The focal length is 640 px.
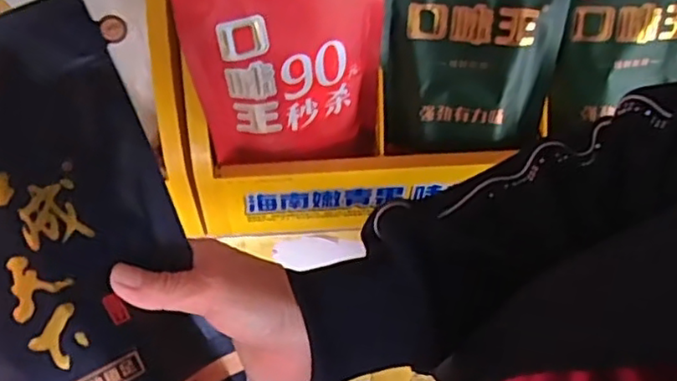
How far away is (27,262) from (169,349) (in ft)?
0.269

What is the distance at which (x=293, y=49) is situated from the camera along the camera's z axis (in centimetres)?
51.6

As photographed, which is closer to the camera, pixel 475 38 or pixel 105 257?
pixel 105 257

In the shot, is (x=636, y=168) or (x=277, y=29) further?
(x=277, y=29)

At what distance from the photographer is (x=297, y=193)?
23.43 inches

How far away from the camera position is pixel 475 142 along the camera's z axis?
1.992ft

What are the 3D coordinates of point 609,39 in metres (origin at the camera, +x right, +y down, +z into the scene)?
(0.240, -0.132, 0.579)

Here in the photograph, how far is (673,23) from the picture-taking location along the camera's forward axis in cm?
57.4

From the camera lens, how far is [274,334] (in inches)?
12.81

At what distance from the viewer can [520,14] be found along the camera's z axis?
21.95 inches

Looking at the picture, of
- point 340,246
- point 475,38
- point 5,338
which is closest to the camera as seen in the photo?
point 5,338

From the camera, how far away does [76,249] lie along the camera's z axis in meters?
0.316

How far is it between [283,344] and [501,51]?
1.174 feet

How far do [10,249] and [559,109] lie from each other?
1.592 feet

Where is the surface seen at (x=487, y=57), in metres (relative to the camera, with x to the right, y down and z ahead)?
(0.130, -0.115, 0.573)

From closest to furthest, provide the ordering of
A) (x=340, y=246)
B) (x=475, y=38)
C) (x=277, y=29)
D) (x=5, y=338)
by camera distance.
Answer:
(x=5, y=338) → (x=277, y=29) → (x=475, y=38) → (x=340, y=246)

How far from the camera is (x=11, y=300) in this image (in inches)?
11.92

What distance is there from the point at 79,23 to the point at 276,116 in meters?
0.227

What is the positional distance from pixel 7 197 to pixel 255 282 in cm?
12.6

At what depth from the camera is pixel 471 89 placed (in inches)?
22.94

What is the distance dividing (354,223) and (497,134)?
16.1 cm

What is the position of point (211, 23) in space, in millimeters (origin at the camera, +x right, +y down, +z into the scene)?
(-92, -120, 476)

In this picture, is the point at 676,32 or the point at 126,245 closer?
the point at 126,245
